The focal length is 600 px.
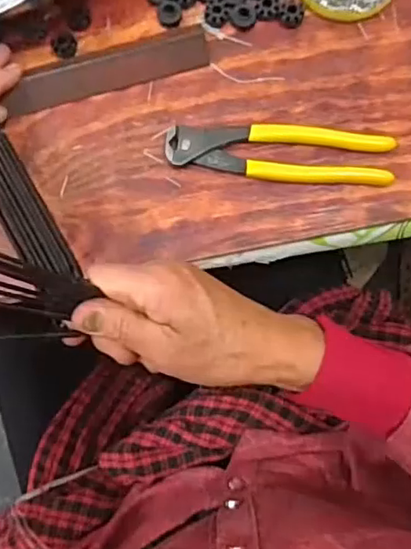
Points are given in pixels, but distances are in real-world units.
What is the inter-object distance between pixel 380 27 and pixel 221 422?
350 mm

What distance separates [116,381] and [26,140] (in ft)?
1.01

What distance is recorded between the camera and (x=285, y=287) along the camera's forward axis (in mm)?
873

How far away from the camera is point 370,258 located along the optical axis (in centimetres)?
121.8

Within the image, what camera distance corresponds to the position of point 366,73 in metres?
0.46

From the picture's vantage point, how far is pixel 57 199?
1.492ft

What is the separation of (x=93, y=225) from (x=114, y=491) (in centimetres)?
25.2

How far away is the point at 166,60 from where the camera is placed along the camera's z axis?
1.509 ft

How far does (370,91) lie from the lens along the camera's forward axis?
1.502 ft

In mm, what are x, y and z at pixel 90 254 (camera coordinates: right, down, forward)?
(-87, -16, 451)

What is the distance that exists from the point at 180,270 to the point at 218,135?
14.4 cm

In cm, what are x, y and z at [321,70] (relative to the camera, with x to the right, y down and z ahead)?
(8.9, -15.7, 46.0)

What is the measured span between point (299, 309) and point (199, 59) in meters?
0.26

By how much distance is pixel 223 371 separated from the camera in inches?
13.30

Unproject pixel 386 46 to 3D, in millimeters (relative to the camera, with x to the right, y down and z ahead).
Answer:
(138, -174, 459)

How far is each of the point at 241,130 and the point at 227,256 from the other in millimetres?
97

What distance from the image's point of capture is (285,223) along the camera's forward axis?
0.45m

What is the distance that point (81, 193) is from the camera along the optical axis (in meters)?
0.45

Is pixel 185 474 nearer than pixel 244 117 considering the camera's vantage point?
No

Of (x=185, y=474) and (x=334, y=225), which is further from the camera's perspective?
(x=185, y=474)
